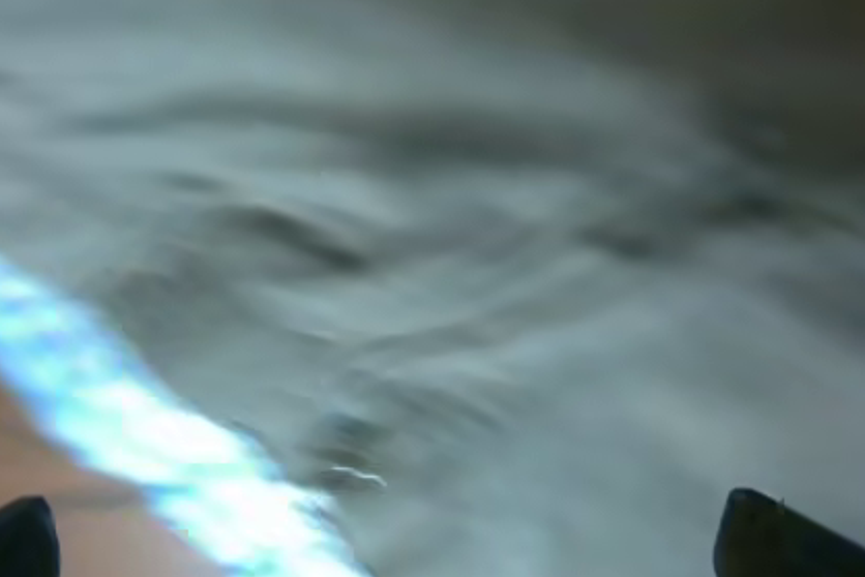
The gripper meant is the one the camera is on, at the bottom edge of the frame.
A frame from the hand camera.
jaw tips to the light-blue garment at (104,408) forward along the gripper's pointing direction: 11.3 centimeters
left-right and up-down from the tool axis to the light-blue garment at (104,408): 9.1 centimeters to the left and 5.2 centimeters down
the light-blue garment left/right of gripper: left
